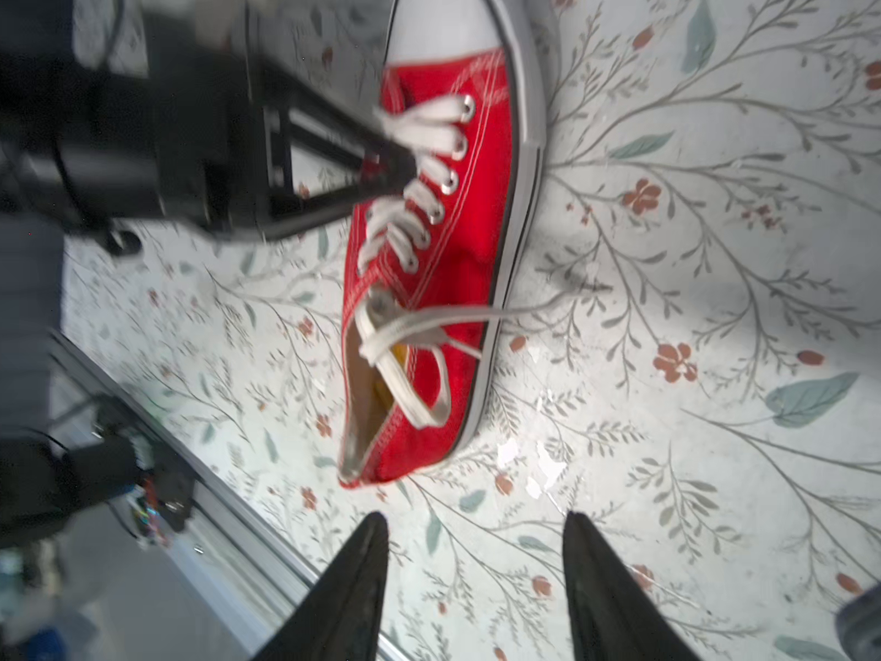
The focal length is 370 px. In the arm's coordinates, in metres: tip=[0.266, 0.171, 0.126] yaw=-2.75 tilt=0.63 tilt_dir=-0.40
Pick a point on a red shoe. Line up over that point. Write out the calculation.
Red shoe: at (453, 229)
Where the gripper would land: (580, 419)
Gap right in the image ≈ -0.052 m
Gap up in the image ≈ 0.090 m
Image right, in the arm's axes = (cos(yaw), sin(yaw)) = (cos(-2.75), sin(-2.75)) = (-0.924, -0.382)
Image up, in the arm's axes = (-sin(yaw), cos(yaw)) = (0.382, -0.924)
Move = gap right · image right + gap up · image up = -0.052 · (-0.924, -0.382) + 0.090 · (0.382, -0.924) = (0.082, -0.063) m
New position = tip + move = (0.266, 0.171) + (0.082, -0.063) = (0.348, 0.108) m
Length of the move = √(0.082² + (-0.063)²) = 0.103 m
Lined up before moving (within 0.02 m)? 0.103 ≥ 0.02, so no
